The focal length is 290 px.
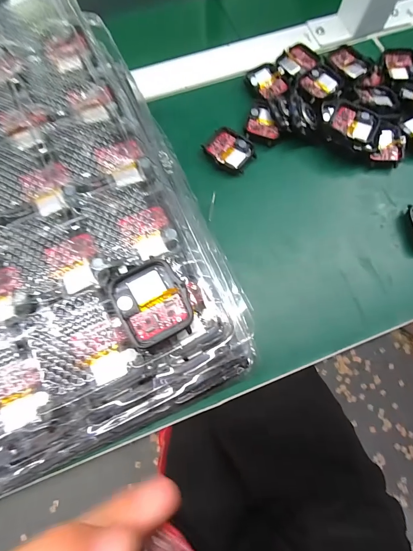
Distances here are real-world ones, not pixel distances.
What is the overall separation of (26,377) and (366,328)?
25.1cm

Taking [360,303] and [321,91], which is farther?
[321,91]

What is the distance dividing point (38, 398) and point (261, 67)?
359mm

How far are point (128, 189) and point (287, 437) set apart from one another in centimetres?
31.2

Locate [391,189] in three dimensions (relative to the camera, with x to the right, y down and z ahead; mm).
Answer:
(181, -83, 282)

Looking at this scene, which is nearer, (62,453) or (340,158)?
(62,453)

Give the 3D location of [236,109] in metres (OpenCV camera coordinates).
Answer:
(0.030, -0.169, 0.295)

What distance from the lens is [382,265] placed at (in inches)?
10.20

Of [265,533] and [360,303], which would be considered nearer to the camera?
[360,303]

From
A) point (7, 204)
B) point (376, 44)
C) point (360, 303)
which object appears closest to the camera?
point (7, 204)

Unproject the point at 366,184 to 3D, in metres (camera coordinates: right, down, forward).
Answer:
(0.157, -0.090, 0.284)

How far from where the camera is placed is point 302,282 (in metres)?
0.26

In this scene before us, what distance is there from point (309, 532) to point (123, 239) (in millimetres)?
334

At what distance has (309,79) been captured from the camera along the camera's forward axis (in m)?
0.29

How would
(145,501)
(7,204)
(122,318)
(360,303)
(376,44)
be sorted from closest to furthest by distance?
(145,501), (122,318), (7,204), (360,303), (376,44)

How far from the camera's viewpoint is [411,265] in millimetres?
258

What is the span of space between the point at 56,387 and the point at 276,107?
0.977 ft

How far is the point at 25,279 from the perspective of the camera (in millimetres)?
169

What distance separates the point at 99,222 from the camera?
0.18 m

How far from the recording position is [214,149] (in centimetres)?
27.9

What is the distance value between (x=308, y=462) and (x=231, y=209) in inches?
11.02

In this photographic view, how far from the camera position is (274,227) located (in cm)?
27.3

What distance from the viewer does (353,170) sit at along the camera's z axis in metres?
0.29
